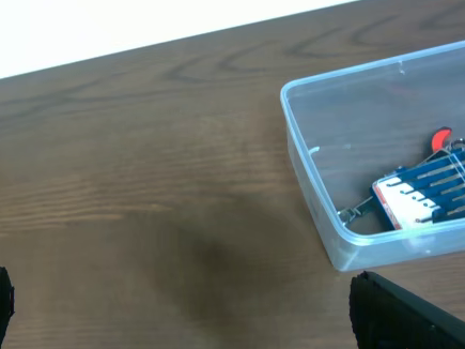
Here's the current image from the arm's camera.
Laterally, the container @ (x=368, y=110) lies away from the gripper tips by 23 centimetres right.
The fingertips would draw level with the container after a forward move of 35 centimetres.
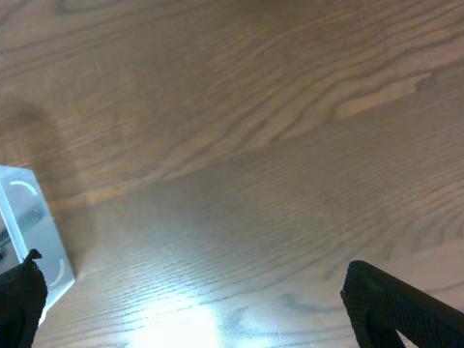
Laterally, the container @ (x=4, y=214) lies away from the gripper tips by 19 centimetres left.
The fingertips would draw level with the container after a forward move of 20 centimetres.
